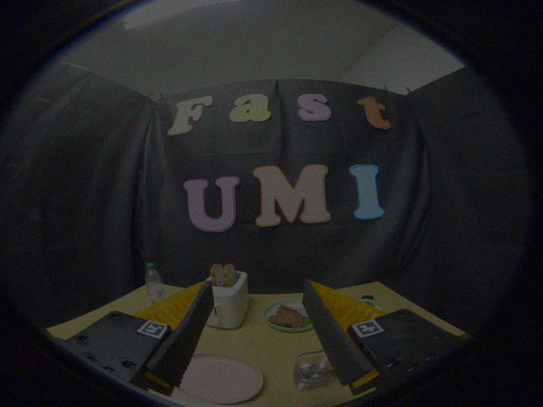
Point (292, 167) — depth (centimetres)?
88 cm

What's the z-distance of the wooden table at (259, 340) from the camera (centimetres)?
38 cm

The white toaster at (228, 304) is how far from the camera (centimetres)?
43 cm

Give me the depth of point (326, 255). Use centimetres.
82 cm

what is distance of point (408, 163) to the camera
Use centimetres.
80 cm

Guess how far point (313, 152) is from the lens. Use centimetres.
88 cm

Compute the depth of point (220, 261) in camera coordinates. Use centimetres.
84 cm

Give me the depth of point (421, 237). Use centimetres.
73 cm

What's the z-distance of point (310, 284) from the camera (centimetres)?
13 cm

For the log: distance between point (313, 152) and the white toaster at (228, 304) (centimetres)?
83 cm

